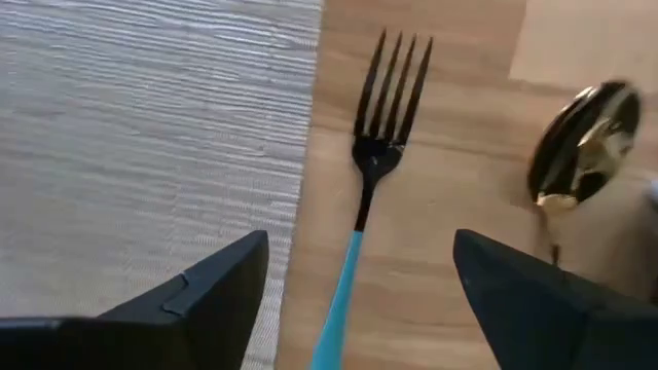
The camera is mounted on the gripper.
the depth at the shiny spoon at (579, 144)? (in cm) Around 12.8 cm.
The fork, left or right of the fingertips, and how much? (in cm) Looks like 0.6 cm to the right.
I'm the arm. In my wrist camera, how far is the shiny spoon above or below where I'm pointing? (in cm) Jog 2.6 cm up.
